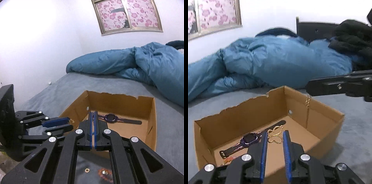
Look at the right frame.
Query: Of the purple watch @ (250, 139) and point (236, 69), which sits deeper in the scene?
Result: Point (236, 69).
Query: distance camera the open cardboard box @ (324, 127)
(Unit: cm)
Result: 29.3cm.
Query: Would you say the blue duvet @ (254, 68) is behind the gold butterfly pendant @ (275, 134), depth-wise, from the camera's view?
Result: Yes.
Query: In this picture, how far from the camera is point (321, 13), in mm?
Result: 1180mm.
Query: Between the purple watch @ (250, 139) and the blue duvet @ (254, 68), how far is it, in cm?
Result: 32.6cm.
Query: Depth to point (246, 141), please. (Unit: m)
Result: 0.305m.
